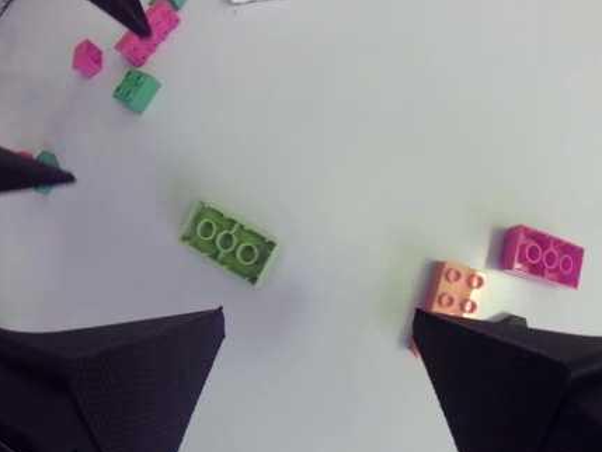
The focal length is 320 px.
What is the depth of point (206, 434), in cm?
20.4
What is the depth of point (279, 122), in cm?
22.0
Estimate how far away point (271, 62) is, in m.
0.23
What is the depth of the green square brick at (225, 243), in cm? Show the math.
Actual span ≈ 2.9 cm
Endpoints: (216, 261), (238, 222)
Span in pixels = √((238 - 216)² + (261 - 222)²) = 45 px
Depth = focal length × actual span / span in pixels = 320 × 2.9 / 45 = 20.6 cm
